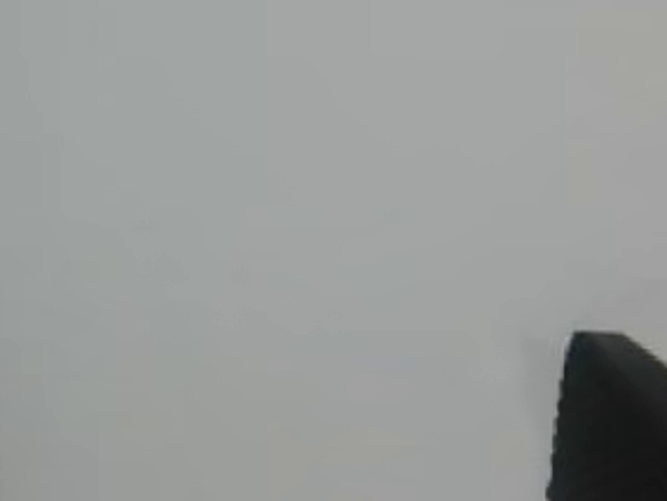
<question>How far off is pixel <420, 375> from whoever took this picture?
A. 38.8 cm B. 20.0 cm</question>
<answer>A. 38.8 cm</answer>
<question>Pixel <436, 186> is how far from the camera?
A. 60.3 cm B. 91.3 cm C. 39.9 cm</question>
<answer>C. 39.9 cm</answer>
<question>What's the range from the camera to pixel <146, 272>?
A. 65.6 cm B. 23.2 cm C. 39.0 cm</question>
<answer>C. 39.0 cm</answer>
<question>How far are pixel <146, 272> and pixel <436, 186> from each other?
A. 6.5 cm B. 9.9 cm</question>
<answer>B. 9.9 cm</answer>
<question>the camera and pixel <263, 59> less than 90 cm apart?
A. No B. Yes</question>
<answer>B. Yes</answer>
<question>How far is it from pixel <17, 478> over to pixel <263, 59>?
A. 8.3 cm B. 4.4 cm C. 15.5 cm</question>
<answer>C. 15.5 cm</answer>
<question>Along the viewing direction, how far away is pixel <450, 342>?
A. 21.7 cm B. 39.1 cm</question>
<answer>B. 39.1 cm</answer>
